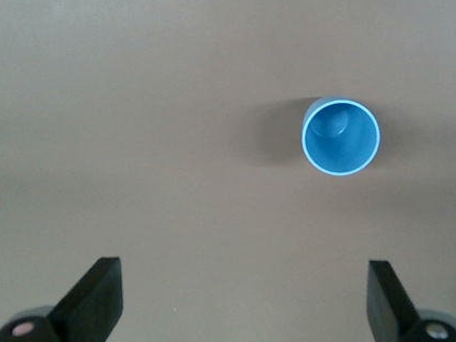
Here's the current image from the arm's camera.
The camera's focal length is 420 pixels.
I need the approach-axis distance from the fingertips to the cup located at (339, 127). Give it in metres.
0.357

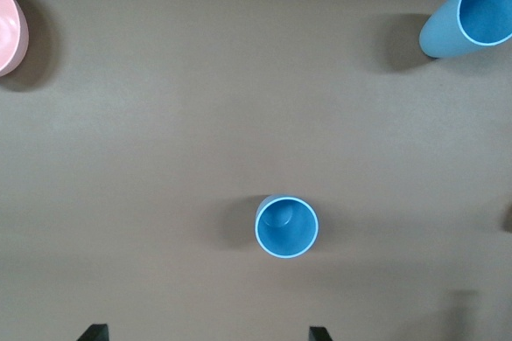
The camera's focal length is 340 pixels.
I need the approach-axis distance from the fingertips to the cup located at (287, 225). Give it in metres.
0.350

